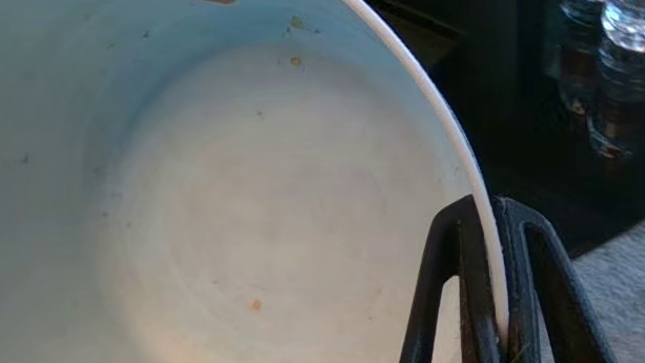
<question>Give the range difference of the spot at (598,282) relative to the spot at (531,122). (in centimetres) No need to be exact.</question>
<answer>35 centimetres</answer>
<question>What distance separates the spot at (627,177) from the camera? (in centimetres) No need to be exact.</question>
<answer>50 centimetres</answer>
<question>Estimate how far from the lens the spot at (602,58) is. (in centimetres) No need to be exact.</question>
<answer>57 centimetres</answer>
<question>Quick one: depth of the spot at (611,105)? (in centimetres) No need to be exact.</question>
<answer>55 centimetres</answer>
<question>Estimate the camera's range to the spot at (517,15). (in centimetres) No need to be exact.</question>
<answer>63 centimetres</answer>
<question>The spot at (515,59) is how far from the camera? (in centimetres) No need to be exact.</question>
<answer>60 centimetres</answer>
